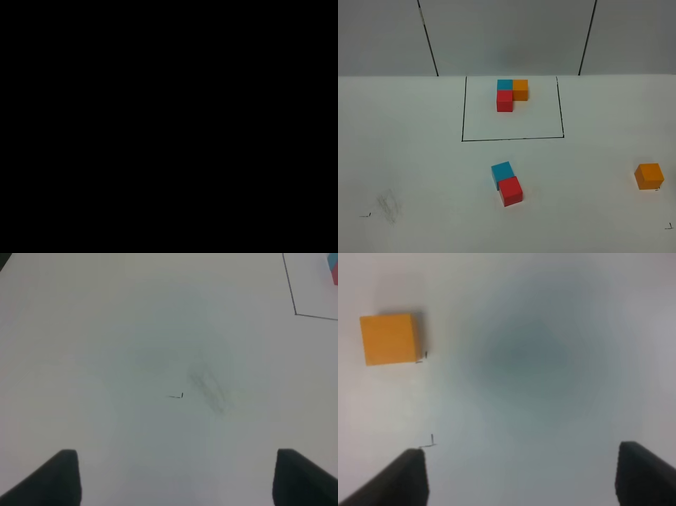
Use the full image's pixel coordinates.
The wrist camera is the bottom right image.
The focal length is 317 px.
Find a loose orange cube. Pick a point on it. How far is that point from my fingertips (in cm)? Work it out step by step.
Where the fingertips would meet: at (518, 462), depth ~ 12.0 cm
Loose orange cube: at (389, 339), depth ~ 25.6 cm
Ahead = object depth - fingertip depth = 25.6 - 12.0 = 13.6 cm
Right of the fingertips ~ -9.8 cm
Down from the fingertips ~ -6.5 cm
Straight-line distance = sqrt(ahead**2 + right**2 + down**2) = sqrt(13.6**2 + (-9.8)**2 + (-6.5)**2) = 18.0 cm
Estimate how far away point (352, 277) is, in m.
0.290
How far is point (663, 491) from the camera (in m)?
0.090
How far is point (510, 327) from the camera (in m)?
0.310
